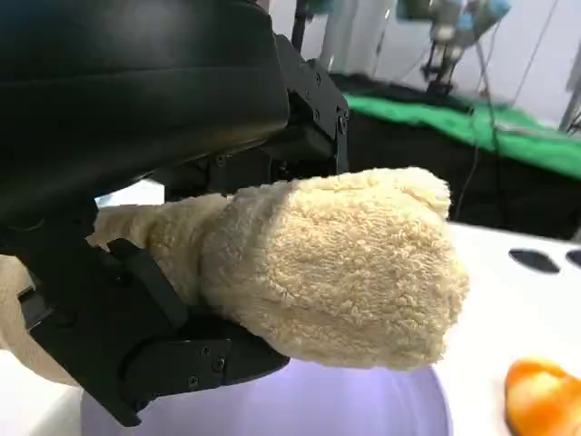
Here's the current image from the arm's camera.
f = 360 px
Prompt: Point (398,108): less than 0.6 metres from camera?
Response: No

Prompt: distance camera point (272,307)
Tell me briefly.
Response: 0.091 metres or so.

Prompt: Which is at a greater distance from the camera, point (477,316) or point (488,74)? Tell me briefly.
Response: Point (488,74), by depth.

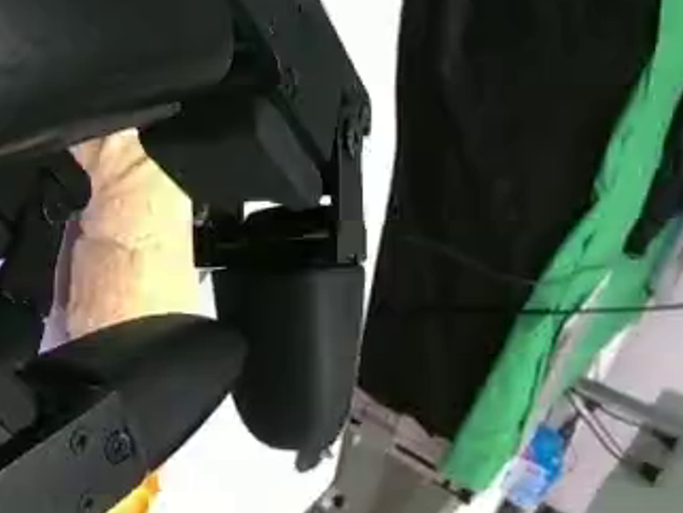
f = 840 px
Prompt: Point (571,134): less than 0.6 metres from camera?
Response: No

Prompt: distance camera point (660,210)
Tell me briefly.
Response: 1.199 metres or so.

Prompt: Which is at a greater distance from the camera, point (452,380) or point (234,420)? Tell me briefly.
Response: Point (452,380), by depth.

